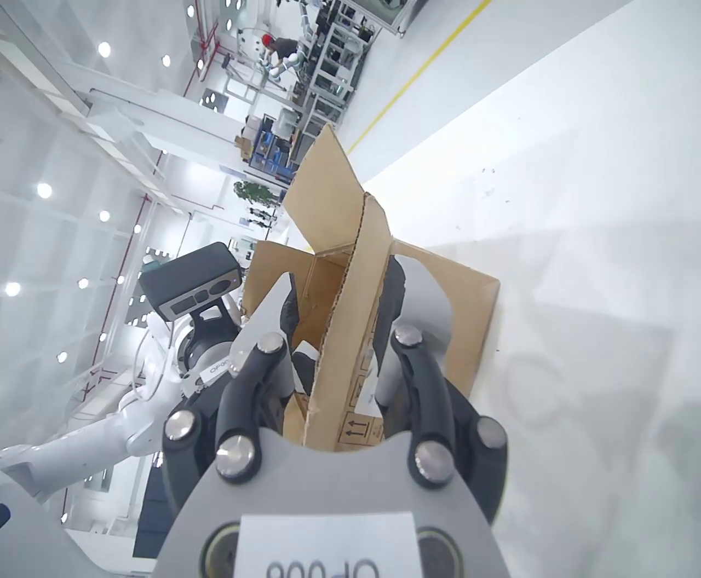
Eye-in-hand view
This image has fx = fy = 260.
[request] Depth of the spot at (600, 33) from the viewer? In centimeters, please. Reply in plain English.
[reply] The spot at (600, 33) is at a depth of 24.7 cm.
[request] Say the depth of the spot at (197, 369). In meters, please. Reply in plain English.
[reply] The distance from the camera to the spot at (197, 369) is 0.225 m.
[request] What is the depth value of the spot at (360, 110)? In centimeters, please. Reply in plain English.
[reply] From the lens, the spot at (360, 110) is about 381.7 cm away.
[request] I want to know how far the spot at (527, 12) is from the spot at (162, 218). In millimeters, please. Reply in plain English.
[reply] Going straight from the spot at (527, 12) to the spot at (162, 218) covers 7487 mm.
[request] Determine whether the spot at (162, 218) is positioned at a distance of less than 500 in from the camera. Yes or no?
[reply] yes
